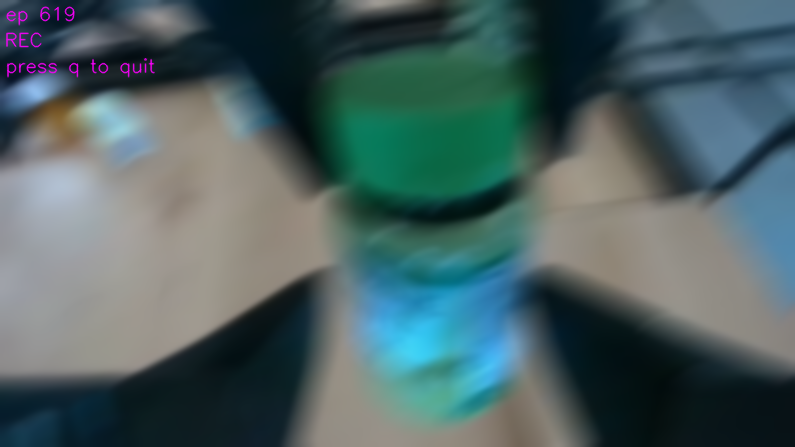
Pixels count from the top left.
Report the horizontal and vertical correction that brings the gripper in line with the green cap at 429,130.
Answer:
Left by 0.2in; up by 1.8in
